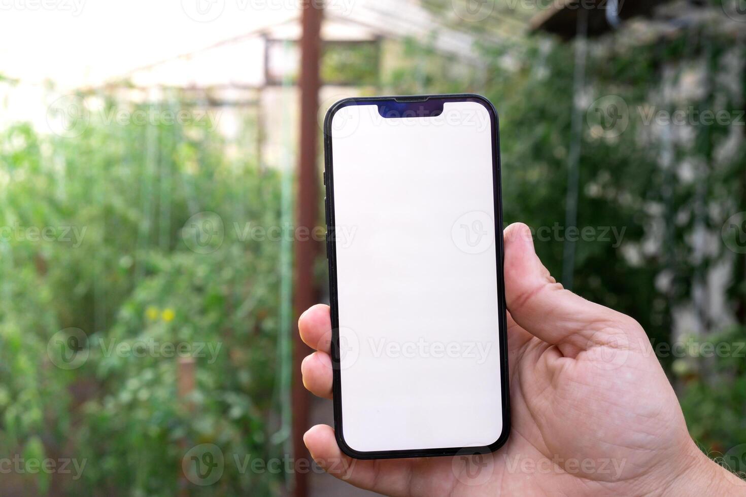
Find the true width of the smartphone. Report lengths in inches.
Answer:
roughly 2.7 inches
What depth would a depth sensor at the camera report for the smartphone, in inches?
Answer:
roughly 13.4 inches
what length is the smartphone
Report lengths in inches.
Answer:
roughly 5.7 inches
